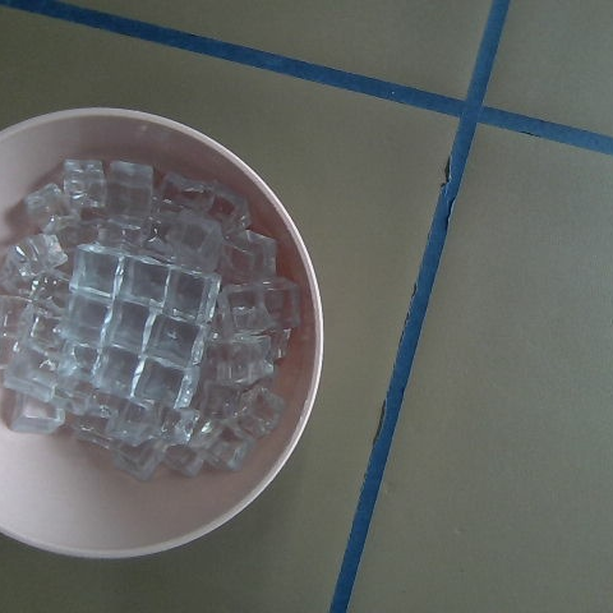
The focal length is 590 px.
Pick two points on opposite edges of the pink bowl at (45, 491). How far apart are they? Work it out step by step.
Physical size ≈ 20.0 cm
Opposite edges: (129, 111), (129, 556)
Apparent size = 556 - 111 = 445 px
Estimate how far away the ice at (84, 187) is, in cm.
30.1
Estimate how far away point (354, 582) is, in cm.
35.7
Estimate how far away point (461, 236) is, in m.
0.349
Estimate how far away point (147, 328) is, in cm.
30.5
